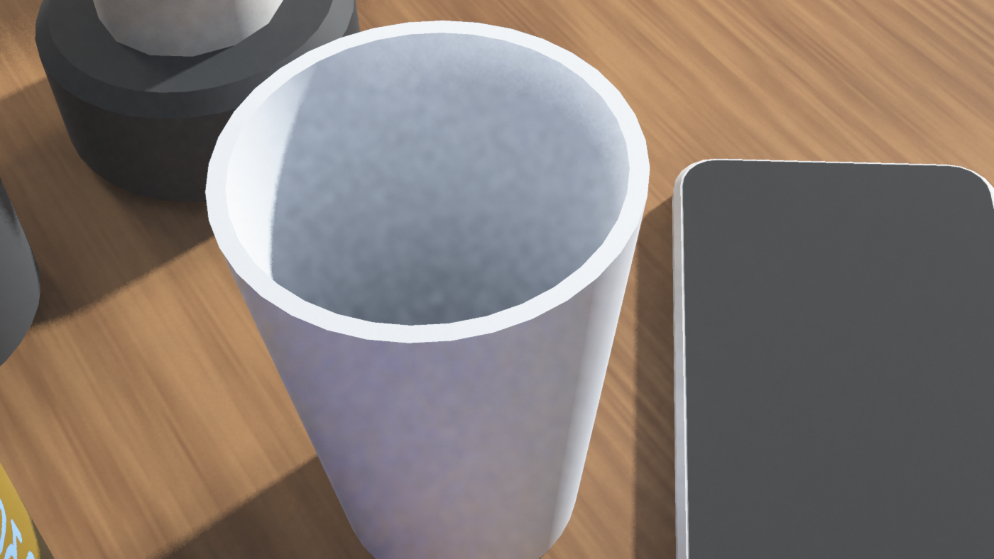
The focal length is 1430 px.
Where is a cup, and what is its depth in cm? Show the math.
Pixel: (437, 233)
Opposite edges: (348, 519), (465, 22)
Size in the image = sqrt((465 - 348)**2 + (519 - 22)**2) = 511 px
True size ~ 9.4 cm
Depth = focal length * true size / size in the image = 1430 * 9.4 / 511 = 26.3 cm
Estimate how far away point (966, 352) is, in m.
0.292
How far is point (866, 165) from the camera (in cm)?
32.7
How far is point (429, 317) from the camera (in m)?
0.281
